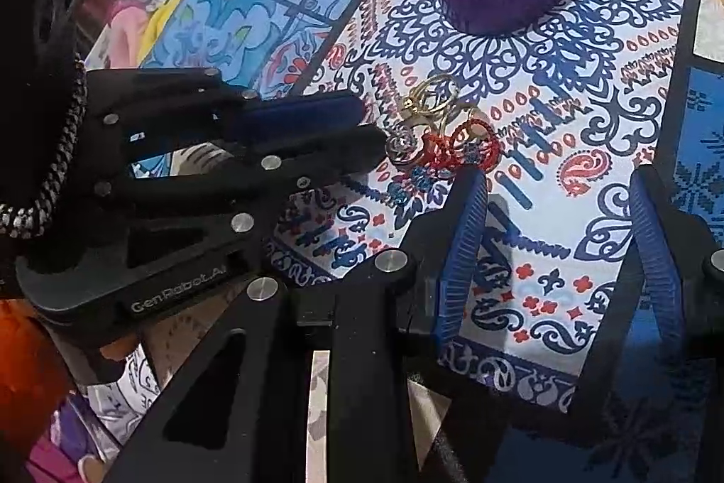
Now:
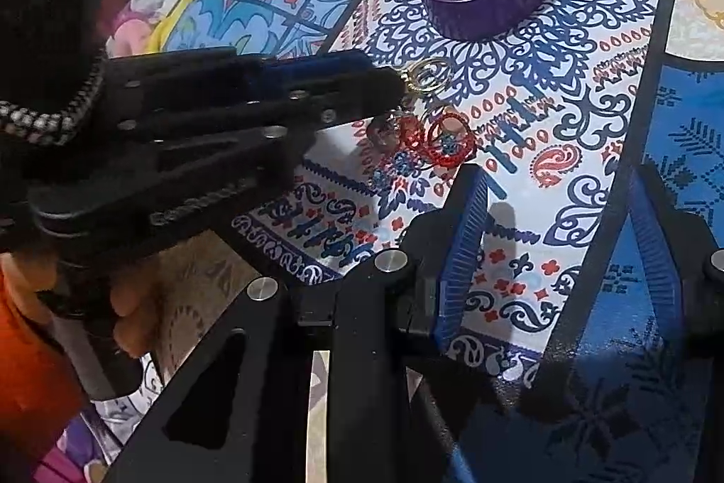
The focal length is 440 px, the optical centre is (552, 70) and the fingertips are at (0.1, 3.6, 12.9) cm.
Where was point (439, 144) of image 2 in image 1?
[462, 152]
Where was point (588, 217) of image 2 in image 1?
[620, 230]
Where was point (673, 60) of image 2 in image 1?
[702, 62]
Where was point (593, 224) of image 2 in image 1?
[625, 237]
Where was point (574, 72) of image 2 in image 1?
[601, 72]
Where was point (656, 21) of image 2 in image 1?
[682, 21]
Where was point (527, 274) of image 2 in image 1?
[558, 291]
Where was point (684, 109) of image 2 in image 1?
[715, 114]
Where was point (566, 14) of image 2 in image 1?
[589, 10]
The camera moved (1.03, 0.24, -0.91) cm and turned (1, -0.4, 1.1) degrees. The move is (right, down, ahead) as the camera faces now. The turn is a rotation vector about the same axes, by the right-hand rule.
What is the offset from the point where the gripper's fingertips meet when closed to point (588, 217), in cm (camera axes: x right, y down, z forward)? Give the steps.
In image 1: (620, 230)
Lens distortion: small
With the camera's turn undone = (620, 230) rotated by (-1, 0.4, -1.1) degrees = (627, 238)
Shift in x = 627 - 588 = 39 px
Pixels from centre = 627 - 552 = 75 px
Depth = (focal length · move right - pixels from centre · move ahead) / shift = (440 · 1.03 - 75 · (-0.91)) / 39 = (453.2 - (-68.25)) / 39 = 521.45 / 39 = 13.4 cm
Right of the camera ≈ 1.1 cm
Down from the camera ≈ 4.7 cm
From the fingertips = (right, down, depth) - fingertips = (1.1, 4.7, 13.4) - (0.1, 3.6, 12.9) = (1.0, 1.1, 0.5) cm
Is that point where the fingertips would close? maybe
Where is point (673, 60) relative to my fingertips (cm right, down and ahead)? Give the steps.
In image 1: (702, 62)
Lens distortion: too large to triangulate
Depth ≈ 17.1 cm
Right of the camera ≈ 4.9 cm
Down from the camera ≈ -0.4 cm
From the fingertips = (right, down, depth) - fingertips = (4.9, -0.4, 17.1) - (0.1, 3.6, 12.9) = (4.8, -4.0, 4.2) cm
Is that point where the fingertips would close? no
